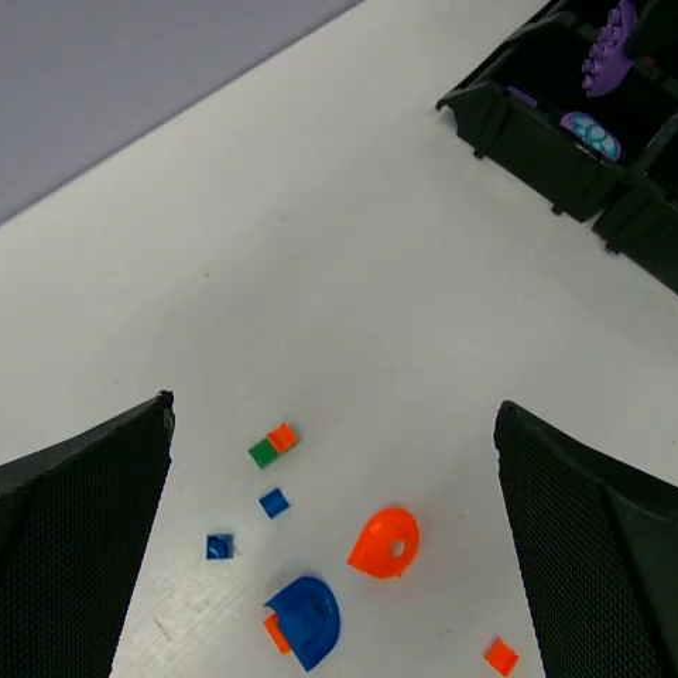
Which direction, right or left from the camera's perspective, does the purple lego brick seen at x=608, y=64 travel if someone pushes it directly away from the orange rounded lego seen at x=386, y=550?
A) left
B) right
B)
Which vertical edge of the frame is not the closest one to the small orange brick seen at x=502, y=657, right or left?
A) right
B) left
B)
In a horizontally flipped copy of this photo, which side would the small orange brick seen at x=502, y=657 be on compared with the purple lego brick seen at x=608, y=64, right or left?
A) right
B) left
A)
